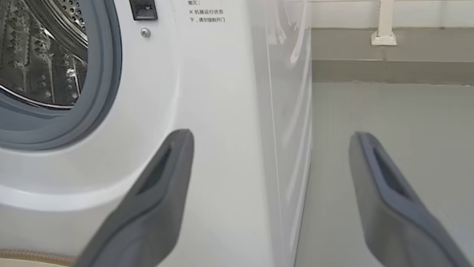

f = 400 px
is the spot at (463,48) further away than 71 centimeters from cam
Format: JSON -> {"estimate": true}
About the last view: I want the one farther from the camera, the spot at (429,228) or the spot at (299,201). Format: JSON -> {"estimate": "spot at (299,201)"}
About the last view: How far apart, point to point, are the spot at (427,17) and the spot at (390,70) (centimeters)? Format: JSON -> {"estimate_cm": 24.0}
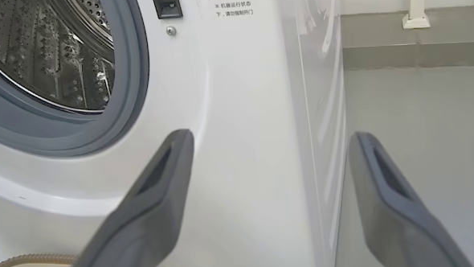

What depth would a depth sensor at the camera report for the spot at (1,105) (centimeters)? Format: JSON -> {"estimate_cm": 50.2}
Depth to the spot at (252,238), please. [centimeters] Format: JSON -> {"estimate_cm": 43.8}
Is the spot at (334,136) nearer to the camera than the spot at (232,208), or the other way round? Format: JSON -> {"estimate": "spot at (232,208)"}
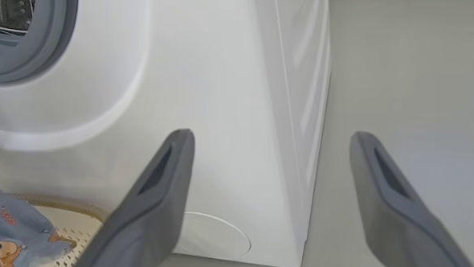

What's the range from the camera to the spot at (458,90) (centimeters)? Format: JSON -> {"estimate_cm": 63.6}
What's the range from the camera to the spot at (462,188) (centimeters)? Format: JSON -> {"estimate_cm": 52.2}
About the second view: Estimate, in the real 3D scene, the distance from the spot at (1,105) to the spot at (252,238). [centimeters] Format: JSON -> {"estimate_cm": 34.8}
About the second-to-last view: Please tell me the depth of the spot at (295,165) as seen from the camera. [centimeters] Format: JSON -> {"estimate_cm": 35.6}
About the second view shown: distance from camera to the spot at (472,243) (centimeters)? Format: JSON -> {"estimate_cm": 57.7}
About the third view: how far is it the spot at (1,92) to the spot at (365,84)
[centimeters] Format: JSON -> {"estimate_cm": 55.2}
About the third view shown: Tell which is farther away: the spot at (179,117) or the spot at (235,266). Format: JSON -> {"estimate": "spot at (235,266)"}
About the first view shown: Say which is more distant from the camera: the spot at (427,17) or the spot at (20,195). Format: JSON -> {"estimate": "spot at (427,17)"}
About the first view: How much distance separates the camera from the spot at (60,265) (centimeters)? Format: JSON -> {"estimate_cm": 53.4}
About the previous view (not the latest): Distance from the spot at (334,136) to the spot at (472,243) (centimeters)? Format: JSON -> {"estimate_cm": 25.7}
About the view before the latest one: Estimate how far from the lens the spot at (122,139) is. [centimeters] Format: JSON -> {"estimate_cm": 42.8}
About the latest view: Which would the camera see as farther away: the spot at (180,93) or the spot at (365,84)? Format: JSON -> {"estimate": "spot at (365,84)"}
